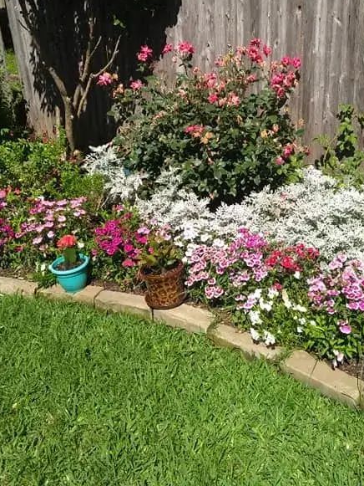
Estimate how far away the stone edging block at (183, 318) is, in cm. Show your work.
Endpoints: (153, 310), (209, 325)
Physical span: about 34.1 cm
Apparent span = sqrt((209 - 153)^2 + (325 - 310)^2) = 58 px
Focal length: about 540 px
Depth = focal length * physical span / apparent span = 540 * 34.1 / 58 = 317.5 cm
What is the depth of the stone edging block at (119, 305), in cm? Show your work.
Endpoints: (94, 299), (151, 311)
Physical span: about 36.0 cm
Apparent span = sqrt((151 - 94)^2 + (311 - 299)^2) = 58 px
Depth = focal length * physical span / apparent span = 540 * 36.0 / 58 = 335.2 cm
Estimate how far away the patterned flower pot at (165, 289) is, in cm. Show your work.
Endpoints: (162, 268), (162, 310)
Physical span: about 24.8 cm
Apparent span = 310 - 268 = 42 px
Depth = focal length * physical span / apparent span = 540 * 24.8 / 42 = 318.9 cm
